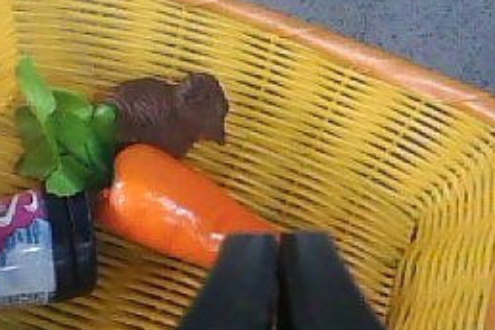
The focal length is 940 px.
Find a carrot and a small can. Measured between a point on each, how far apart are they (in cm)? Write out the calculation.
Carrot: at (160, 200), depth ≈ 40.0 cm
Small can: at (20, 248), depth ≈ 37.9 cm
Offset across the image ≈ 5.6 cm
Depth offset = 40.0 − 37.9 = 2.1 cm
Total distance = √(offset across the image² + depth offset²) = √(5.6² + 2.1²) = 6.0 cm
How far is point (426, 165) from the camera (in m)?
0.46
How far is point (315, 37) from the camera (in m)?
0.46
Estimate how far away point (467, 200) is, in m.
0.45
